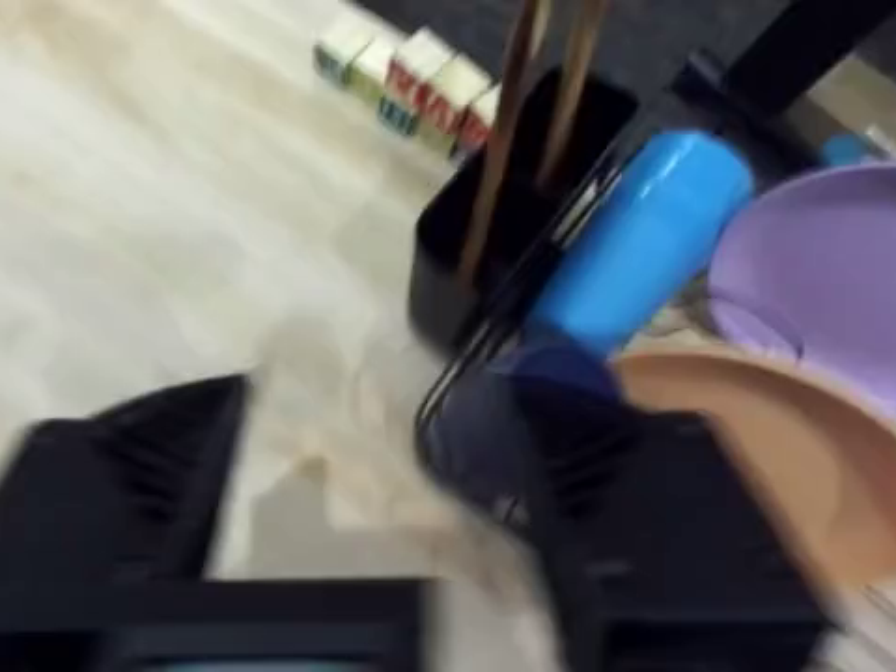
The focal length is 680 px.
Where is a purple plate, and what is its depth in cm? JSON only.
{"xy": [831, 258], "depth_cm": 39.9}
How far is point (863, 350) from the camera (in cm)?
41.9
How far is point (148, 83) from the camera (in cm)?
48.6
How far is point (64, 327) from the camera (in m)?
0.425
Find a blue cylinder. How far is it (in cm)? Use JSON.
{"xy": [644, 245], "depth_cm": 39.3}
